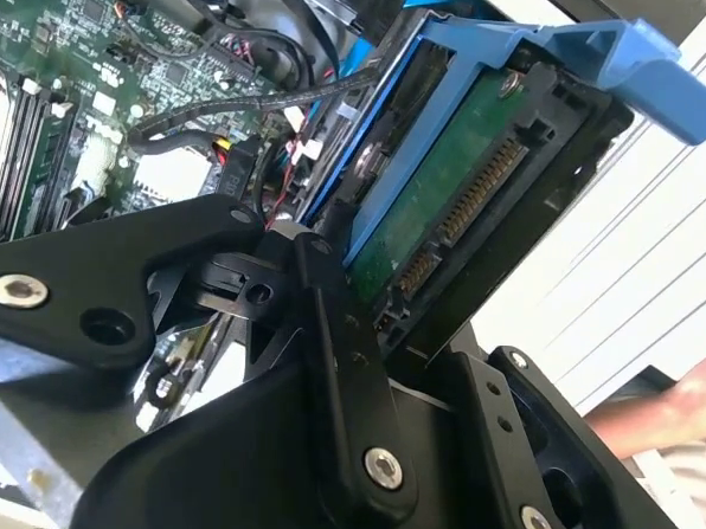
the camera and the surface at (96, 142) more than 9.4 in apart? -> yep
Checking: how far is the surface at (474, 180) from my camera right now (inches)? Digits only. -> 3.9
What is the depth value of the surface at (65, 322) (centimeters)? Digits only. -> 6.6
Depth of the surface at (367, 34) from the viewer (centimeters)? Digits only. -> 12.4
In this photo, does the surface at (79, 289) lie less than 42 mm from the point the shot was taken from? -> nope
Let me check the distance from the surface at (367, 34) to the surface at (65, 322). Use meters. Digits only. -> 0.101
